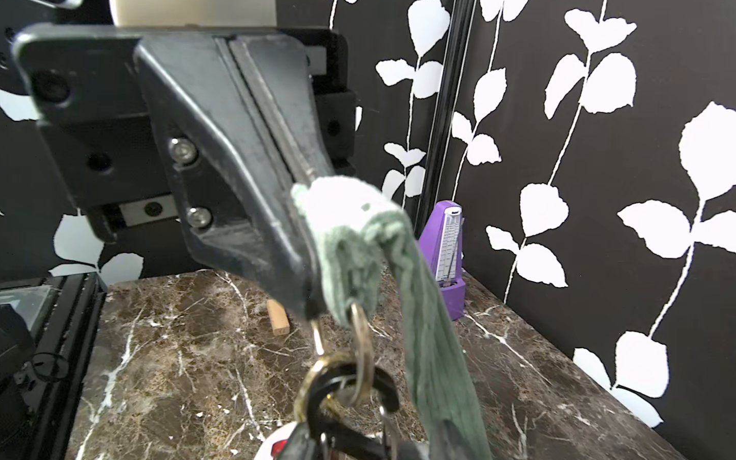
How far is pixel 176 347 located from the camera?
511 mm

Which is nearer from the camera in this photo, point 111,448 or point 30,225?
point 111,448

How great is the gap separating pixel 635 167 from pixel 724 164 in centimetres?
9.2

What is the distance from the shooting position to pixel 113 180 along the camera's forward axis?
0.101m

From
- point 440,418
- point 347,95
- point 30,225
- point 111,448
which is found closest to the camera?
point 440,418

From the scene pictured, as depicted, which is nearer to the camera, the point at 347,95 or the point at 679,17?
the point at 347,95

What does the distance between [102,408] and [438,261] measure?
501 millimetres

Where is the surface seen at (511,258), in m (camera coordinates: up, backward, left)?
(-0.053, -0.687, -0.288)

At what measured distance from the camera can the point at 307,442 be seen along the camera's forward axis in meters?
0.079

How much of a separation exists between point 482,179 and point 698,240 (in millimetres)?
373

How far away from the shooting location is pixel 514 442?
43.8 cm

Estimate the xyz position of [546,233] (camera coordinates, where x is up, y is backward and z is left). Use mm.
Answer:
(-6, -613, -319)

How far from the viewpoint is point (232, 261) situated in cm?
9.2

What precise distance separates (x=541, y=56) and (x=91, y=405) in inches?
31.92

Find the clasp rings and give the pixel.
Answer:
(347, 388)

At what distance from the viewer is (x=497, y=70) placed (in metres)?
0.674

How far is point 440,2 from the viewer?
70.6 cm

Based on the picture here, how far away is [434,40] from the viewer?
28.97 inches
